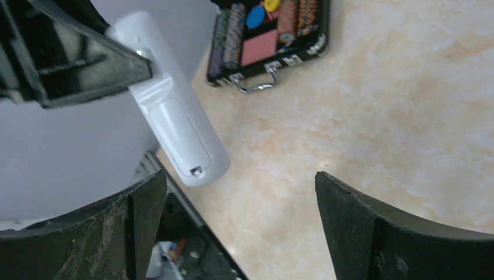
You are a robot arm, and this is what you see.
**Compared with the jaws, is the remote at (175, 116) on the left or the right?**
Left.

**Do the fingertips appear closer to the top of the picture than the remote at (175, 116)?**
No.

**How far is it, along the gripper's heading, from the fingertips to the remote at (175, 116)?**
0.056 metres.

